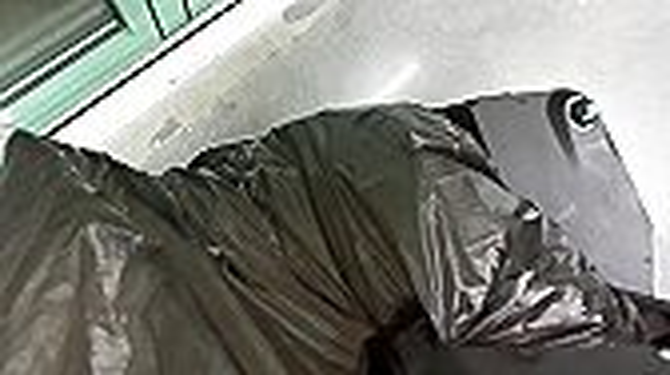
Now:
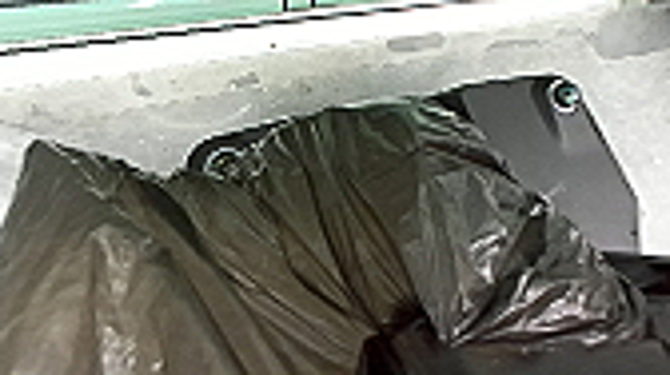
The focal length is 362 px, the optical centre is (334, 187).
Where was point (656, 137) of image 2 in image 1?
[609, 69]
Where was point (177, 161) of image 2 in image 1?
hidden
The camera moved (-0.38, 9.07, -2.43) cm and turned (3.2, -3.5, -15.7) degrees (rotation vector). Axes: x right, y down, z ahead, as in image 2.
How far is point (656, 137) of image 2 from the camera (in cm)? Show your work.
Match in image 1: (609, 69)
Lens distortion: small
Corrected for the turn = (609, 69) rotated by (-3.2, 3.5, 15.7) degrees = (662, 170)
Parallax in y = 170 − 137 = 33 px
Pixels from centre = 170 − 187 = -17 px
Depth = (focal length × move down − pixels from centre × move ahead) / parallax = (362 × 9.07 − (-17) × (-2.43)) / 33 = (3283.34 − 41.31) / 33 = 3242.03 / 33 = 98.2 cm
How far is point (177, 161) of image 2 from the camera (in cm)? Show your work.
Match in image 1: hidden, so can't triangulate
Depth by eye ≈ 74.4 cm
